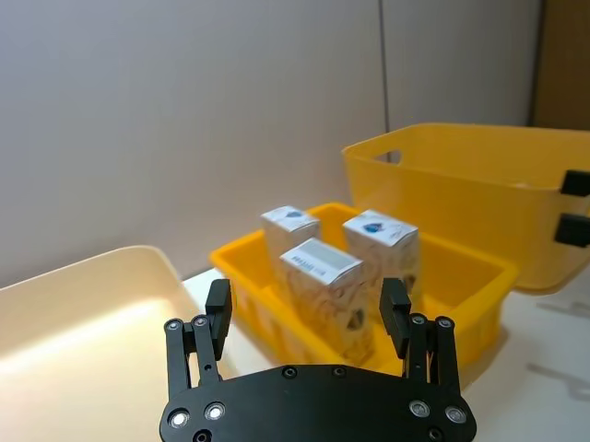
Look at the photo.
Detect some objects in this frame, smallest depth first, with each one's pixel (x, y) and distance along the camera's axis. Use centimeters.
- small cardboard box: [324, 284], 26.0 cm
- small cardboard box: [387, 246], 29.2 cm
- yellow plastic bin: [464, 284], 33.1 cm
- yellow plastic bin: [493, 190], 33.5 cm
- small cardboard box: [285, 227], 34.3 cm
- beige plastic tray: [83, 354], 37.5 cm

